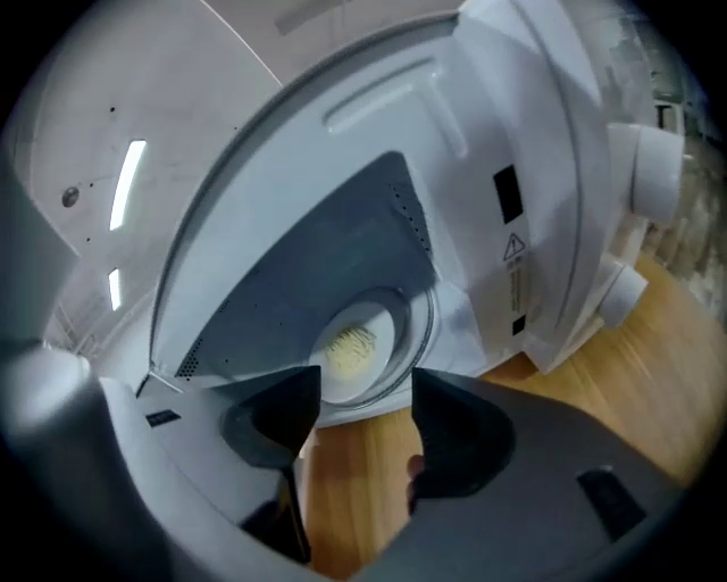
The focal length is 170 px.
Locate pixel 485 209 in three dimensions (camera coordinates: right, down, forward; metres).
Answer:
(0.057, -0.037, 0.067)

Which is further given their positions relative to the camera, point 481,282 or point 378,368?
point 378,368

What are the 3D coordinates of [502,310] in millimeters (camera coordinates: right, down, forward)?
(106, 17, 110)

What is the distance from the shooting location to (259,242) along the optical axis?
64mm

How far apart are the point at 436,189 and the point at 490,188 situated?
0.026m

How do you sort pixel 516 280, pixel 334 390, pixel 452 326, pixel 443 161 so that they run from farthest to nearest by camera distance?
1. pixel 334 390
2. pixel 452 326
3. pixel 516 280
4. pixel 443 161

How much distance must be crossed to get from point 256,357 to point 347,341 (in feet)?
0.466

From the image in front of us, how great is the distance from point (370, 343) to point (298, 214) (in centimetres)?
19.6

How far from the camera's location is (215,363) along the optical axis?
6.61 inches

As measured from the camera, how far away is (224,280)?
0.072m

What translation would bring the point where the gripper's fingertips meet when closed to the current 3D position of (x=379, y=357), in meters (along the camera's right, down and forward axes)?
(0.026, 0.032, 0.096)

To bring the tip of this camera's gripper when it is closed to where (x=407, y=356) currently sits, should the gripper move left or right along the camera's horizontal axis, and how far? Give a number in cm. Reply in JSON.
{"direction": "right", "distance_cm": 5.7}

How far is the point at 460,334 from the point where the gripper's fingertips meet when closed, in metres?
0.127

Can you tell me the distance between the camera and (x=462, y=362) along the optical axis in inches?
6.19

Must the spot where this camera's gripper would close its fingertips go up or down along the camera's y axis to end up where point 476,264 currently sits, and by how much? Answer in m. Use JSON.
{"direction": "up", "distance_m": 0.067}

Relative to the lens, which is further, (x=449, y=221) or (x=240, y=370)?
(x=240, y=370)

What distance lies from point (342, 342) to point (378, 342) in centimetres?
6.4

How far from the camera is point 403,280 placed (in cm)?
26.9

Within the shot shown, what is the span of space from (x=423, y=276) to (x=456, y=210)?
0.175 m

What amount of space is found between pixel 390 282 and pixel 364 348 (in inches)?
4.70

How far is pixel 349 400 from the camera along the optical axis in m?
0.190

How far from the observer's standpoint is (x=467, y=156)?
0.173 ft

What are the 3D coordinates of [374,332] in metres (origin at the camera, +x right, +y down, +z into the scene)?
(0.014, 0.061, 0.234)

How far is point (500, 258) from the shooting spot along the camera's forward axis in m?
0.083

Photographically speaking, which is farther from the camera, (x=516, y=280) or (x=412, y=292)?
(x=412, y=292)

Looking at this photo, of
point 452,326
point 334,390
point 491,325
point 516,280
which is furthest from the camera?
point 334,390

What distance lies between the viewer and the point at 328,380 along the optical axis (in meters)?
0.222
